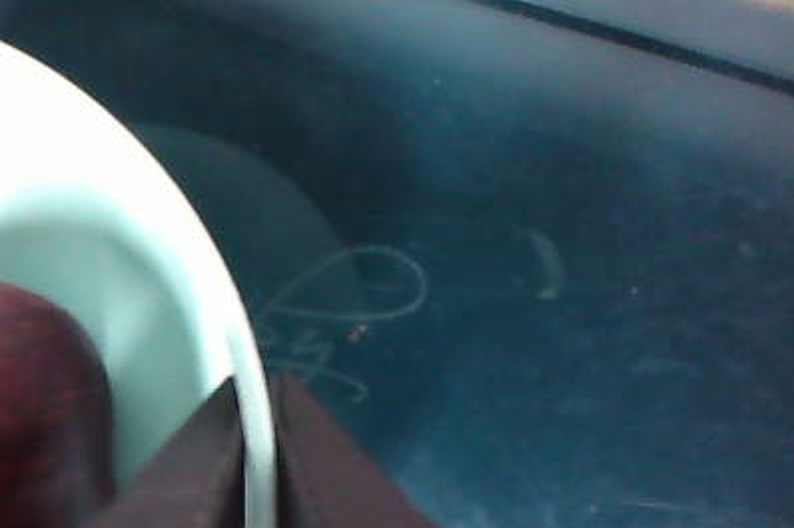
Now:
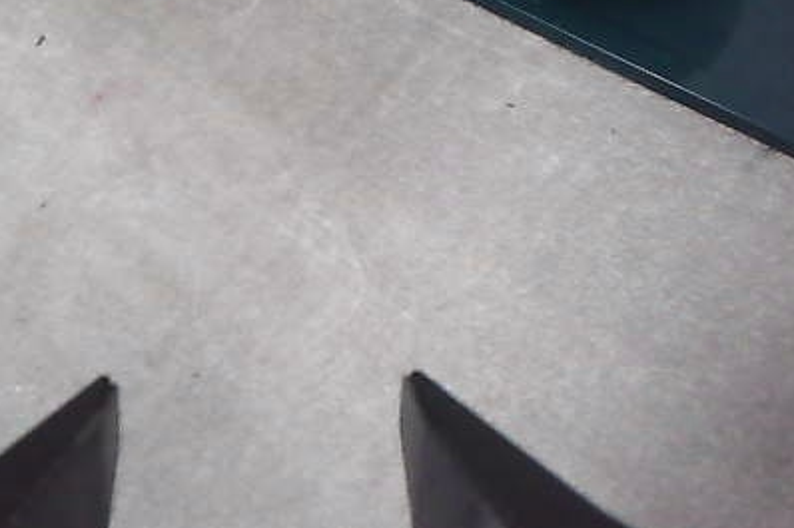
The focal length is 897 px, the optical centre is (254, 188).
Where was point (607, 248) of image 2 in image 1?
out of view
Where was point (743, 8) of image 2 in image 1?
out of view
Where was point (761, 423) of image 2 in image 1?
out of view
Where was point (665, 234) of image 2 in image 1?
out of view
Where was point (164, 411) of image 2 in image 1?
out of view
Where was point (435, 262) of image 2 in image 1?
out of view
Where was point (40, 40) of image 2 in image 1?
out of view
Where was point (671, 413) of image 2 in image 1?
out of view
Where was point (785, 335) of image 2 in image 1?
out of view
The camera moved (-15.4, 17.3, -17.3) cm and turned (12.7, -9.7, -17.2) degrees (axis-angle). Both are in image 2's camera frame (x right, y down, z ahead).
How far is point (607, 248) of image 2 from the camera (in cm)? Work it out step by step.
In image 1: out of view, so can't triangulate
Depth: about 28.6 cm
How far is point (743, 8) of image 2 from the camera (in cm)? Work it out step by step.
In image 1: out of view, so can't triangulate
Depth: about 29.8 cm
